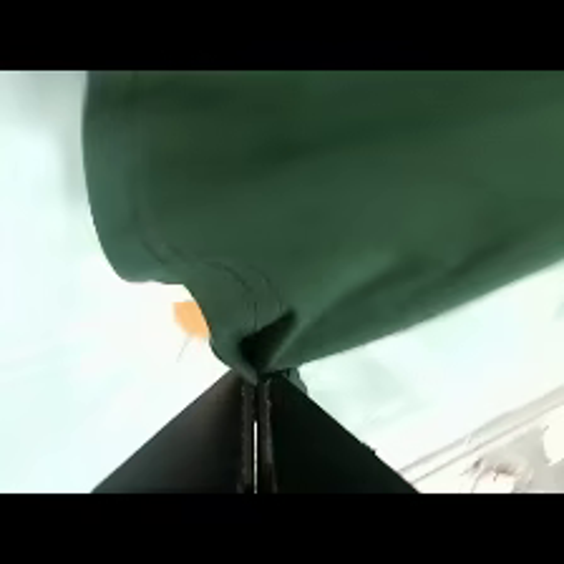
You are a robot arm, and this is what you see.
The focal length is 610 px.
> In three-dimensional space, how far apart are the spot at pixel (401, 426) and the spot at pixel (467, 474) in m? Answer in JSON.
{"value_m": 0.133}
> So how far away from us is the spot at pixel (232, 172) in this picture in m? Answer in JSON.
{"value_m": 0.217}
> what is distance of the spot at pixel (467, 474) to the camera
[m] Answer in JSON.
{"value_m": 0.488}
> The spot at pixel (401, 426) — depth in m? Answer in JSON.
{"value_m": 0.396}
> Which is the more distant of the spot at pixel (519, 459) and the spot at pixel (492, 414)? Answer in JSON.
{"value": "spot at pixel (519, 459)"}
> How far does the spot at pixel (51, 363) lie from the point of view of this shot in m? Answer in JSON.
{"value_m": 0.224}
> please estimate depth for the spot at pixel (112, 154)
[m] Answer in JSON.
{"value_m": 0.194}
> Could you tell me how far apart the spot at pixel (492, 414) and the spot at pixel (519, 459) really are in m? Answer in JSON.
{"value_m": 0.103}
